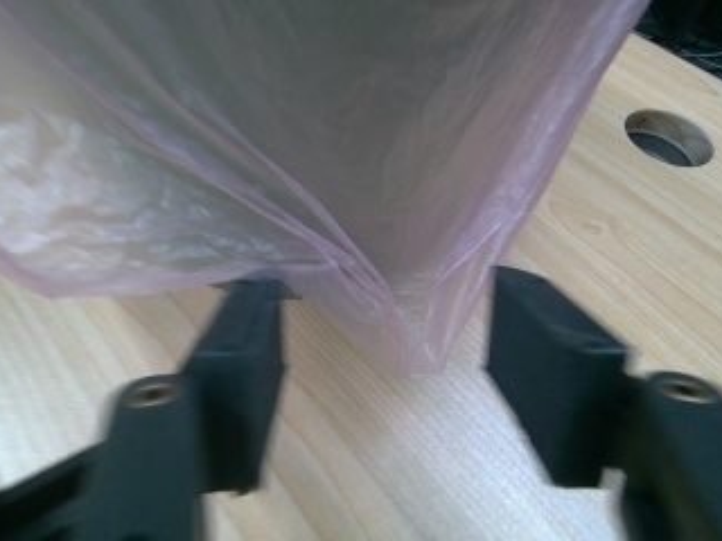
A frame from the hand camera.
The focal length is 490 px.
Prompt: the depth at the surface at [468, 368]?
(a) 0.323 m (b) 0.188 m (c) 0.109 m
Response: (b)

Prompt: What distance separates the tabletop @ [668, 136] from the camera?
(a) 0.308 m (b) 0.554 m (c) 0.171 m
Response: (a)

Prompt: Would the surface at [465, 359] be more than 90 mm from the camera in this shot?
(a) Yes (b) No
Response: (a)

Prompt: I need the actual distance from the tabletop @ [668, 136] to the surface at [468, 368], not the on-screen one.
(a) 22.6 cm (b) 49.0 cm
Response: (a)

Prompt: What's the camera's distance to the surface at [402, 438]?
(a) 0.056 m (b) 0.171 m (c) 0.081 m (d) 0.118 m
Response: (b)

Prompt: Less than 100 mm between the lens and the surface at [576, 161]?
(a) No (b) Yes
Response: (a)

